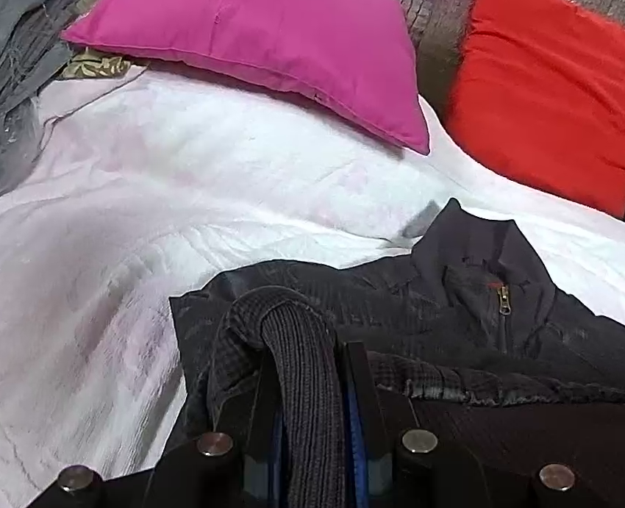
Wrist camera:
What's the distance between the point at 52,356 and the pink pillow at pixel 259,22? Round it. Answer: approx 0.34 m
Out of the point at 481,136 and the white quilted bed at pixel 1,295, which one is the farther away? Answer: the point at 481,136
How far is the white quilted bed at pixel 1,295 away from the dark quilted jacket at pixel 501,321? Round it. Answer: Around 0.44 m, point to point.
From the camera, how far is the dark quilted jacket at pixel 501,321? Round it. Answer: Roughly 0.38 m.
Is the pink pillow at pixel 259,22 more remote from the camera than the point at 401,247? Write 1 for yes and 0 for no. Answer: 0
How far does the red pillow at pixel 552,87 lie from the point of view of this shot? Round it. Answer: Around 0.63 m.
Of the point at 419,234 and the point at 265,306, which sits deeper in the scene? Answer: The point at 419,234 is deeper.
